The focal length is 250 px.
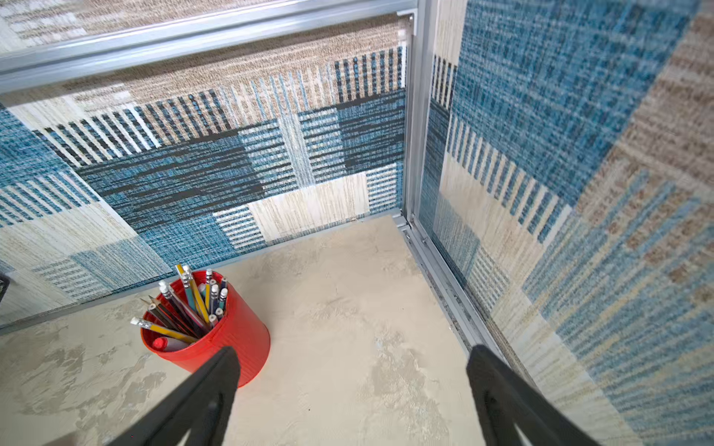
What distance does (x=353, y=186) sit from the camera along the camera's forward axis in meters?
0.55

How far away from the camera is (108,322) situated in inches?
19.31

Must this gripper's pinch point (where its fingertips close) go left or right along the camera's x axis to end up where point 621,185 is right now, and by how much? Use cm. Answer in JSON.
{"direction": "right", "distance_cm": 20.8}

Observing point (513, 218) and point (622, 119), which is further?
point (513, 218)

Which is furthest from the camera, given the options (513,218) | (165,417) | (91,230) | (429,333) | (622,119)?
(91,230)

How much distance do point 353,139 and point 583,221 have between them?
1.184 ft

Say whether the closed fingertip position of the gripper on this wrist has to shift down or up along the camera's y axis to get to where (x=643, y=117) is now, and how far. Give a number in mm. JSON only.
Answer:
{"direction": "up", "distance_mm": 117}

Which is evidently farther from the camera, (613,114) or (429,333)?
(429,333)

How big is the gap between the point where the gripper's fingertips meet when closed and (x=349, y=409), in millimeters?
329

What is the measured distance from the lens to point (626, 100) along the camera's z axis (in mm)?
177

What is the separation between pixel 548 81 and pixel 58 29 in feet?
1.70

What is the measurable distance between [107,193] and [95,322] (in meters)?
0.26

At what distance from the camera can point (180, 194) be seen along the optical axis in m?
0.46

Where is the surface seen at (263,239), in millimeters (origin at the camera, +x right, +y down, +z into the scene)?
(-207, 41, 580)

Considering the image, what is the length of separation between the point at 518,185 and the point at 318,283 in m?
0.36

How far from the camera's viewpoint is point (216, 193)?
0.48 meters

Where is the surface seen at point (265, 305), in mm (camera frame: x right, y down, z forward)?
(-166, 150, 475)

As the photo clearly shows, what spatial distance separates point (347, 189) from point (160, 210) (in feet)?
1.19

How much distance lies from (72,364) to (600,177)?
2.593 feet

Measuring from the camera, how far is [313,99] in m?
0.42

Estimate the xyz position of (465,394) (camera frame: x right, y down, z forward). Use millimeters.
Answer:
(157, 228, 351)

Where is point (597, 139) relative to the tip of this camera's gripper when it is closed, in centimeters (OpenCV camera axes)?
(19.7, -11.2, 10.7)

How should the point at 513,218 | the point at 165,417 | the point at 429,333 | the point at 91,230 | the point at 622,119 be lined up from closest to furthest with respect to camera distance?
the point at 165,417
the point at 622,119
the point at 513,218
the point at 429,333
the point at 91,230

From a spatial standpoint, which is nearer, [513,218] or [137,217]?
[513,218]

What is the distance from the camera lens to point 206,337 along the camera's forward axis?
0.943 ft

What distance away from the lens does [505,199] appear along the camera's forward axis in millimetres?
322

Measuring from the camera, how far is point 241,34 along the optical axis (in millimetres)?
313
